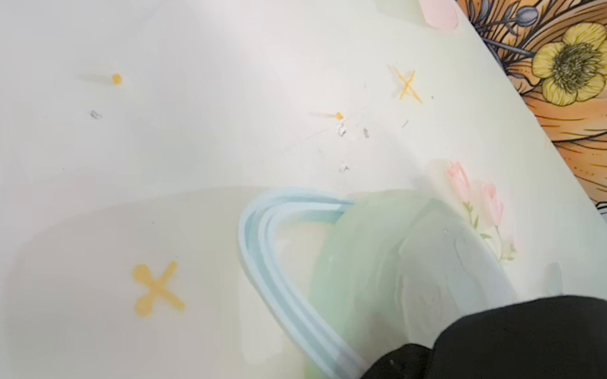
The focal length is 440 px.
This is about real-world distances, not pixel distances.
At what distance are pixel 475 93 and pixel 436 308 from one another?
18.1 cm

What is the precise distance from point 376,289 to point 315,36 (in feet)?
0.459

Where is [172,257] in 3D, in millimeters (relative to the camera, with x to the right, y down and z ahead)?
(-53, 26, 169)

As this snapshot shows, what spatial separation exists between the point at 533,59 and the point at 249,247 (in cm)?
32.8

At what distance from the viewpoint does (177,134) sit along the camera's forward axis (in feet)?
0.624

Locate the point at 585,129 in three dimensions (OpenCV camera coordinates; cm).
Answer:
(24.1, -4.4, 42.7)

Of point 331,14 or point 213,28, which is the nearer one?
point 213,28

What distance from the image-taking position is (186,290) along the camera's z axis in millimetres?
168

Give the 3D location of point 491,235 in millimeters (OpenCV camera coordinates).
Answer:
(127, 32, 322)

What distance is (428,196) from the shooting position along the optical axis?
11.45 inches

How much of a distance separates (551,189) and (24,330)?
0.403 m

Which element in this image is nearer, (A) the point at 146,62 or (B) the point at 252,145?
(A) the point at 146,62

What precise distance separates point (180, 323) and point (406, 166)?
176mm

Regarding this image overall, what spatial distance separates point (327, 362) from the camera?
0.653 ft

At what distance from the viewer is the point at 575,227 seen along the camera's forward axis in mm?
408

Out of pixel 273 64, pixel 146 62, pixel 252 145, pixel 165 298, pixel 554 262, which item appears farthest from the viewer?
pixel 554 262

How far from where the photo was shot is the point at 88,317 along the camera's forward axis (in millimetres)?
142

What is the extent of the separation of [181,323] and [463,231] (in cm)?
20.6

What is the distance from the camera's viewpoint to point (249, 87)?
0.225 m

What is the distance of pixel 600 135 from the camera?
42.5 centimetres

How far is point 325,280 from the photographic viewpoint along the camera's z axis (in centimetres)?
21.5

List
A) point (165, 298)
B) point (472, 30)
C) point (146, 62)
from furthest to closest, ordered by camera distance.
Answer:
point (472, 30) > point (146, 62) > point (165, 298)
